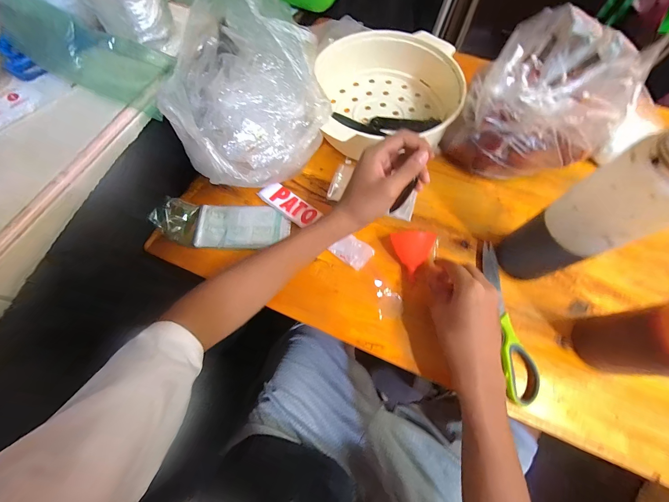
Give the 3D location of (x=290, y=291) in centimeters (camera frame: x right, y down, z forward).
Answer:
(-5.9, 5.4, 38.2)

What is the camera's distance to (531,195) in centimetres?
43.5

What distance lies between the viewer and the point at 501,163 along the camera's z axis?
1.370 feet

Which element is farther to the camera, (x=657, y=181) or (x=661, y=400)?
(x=661, y=400)

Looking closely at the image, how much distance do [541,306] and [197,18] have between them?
54.4 cm

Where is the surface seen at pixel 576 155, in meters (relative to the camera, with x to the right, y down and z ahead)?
(0.337, -0.133, 0.395)

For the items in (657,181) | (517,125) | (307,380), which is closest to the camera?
(657,181)

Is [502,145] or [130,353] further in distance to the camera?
[502,145]

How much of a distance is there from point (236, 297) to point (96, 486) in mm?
183

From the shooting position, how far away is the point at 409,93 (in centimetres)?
52.3

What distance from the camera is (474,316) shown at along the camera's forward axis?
0.287 metres

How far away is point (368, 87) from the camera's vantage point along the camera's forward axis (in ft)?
1.727

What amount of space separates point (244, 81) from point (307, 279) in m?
0.267

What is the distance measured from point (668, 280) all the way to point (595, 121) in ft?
0.819

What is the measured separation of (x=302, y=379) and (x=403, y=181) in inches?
15.37

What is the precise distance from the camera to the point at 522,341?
1.189ft

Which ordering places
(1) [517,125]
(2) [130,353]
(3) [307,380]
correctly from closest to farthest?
(2) [130,353] < (1) [517,125] < (3) [307,380]

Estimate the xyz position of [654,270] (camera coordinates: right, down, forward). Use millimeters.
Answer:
(454, 28, 402)

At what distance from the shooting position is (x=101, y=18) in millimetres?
316

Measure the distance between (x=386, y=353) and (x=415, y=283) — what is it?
0.330 feet

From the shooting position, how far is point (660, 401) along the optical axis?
1.099 feet

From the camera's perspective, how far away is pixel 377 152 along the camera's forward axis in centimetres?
31.2

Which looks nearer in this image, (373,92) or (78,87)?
(78,87)
